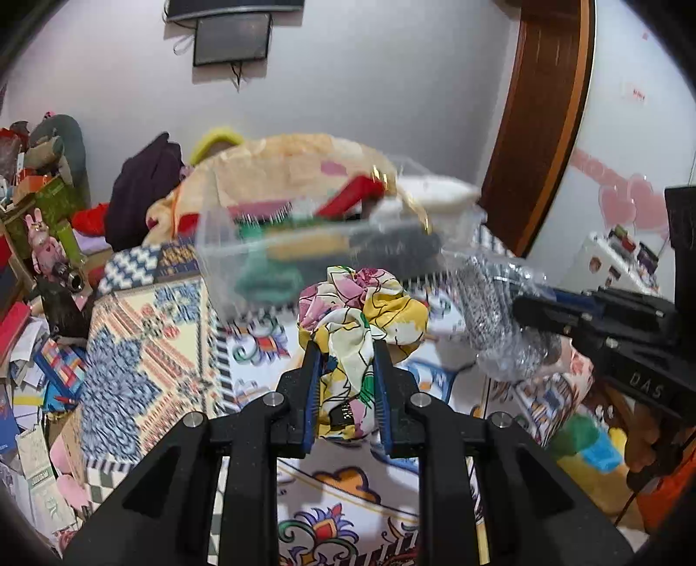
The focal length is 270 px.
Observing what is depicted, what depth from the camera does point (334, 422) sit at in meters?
0.099

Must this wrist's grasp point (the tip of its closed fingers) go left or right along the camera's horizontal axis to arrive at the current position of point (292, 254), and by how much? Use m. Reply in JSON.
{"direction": "left", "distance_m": 0.038}

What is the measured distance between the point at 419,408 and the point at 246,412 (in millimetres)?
53

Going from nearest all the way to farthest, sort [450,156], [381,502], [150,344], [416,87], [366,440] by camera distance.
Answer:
[381,502]
[366,440]
[150,344]
[416,87]
[450,156]

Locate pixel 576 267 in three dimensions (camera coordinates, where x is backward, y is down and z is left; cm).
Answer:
(-70.2, -4.8, -81.6)

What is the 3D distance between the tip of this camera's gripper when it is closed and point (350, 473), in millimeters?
83

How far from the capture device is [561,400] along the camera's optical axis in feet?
0.561

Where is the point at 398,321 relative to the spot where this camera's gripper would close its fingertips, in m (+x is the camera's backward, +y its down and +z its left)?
(-0.001, -0.014, -0.025)

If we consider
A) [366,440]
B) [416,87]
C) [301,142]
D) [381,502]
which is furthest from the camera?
[416,87]

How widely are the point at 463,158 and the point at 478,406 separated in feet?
7.613

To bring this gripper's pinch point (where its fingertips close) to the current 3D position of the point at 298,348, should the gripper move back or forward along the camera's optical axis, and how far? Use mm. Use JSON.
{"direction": "forward", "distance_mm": 66}

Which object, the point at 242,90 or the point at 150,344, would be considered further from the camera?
the point at 242,90

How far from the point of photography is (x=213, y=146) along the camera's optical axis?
4.060ft

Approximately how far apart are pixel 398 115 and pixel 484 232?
5.187 feet

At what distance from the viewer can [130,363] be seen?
158 mm

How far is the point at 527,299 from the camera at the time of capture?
0.131 meters

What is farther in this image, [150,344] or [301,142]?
[301,142]

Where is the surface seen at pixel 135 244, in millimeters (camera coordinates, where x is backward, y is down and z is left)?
(-605, -108, 636)

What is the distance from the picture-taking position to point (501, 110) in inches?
65.88

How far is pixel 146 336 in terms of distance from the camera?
179 millimetres

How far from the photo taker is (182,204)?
22.62 inches

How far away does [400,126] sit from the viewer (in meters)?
1.602

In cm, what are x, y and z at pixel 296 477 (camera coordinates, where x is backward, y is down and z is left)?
(-12.8, 11.8, 3.1)

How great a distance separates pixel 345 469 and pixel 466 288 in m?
0.137

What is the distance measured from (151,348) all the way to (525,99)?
250.8 centimetres

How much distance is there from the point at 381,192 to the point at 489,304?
0.138 metres

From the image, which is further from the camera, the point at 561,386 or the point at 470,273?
the point at 561,386
